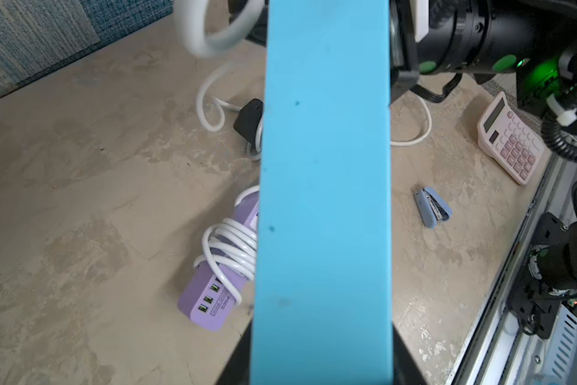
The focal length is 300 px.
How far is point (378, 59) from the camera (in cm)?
7.5
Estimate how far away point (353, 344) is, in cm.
6.4
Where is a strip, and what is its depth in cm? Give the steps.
Pixel: (324, 150)
Endpoints: (261, 170), (390, 170)
Size in pixels = 390 − 261 = 129 px
Physical size ≈ 3.0 cm
Depth = focal length × physical size ÷ size in pixels = 300 × 3.0 ÷ 129 = 7.0 cm
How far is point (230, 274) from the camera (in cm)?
34.5
